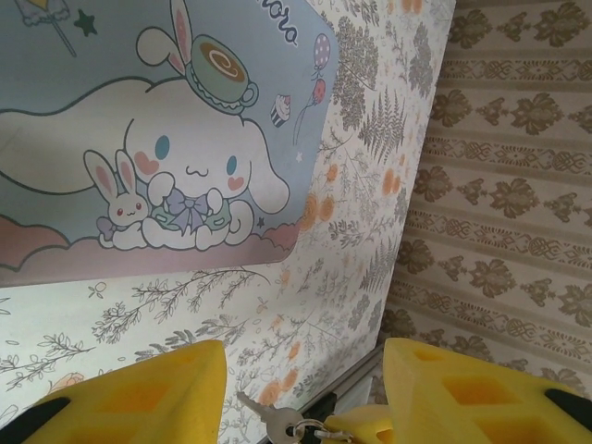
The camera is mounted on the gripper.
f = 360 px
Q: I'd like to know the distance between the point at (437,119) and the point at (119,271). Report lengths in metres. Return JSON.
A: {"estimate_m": 0.668}
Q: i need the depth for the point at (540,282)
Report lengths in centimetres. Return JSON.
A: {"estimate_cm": 58.0}
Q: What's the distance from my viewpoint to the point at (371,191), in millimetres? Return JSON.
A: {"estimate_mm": 485}
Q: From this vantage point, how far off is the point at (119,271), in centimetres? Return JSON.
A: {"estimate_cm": 12.1}
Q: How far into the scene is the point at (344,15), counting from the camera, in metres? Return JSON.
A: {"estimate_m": 0.333}
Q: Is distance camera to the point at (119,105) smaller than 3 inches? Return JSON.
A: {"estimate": false}
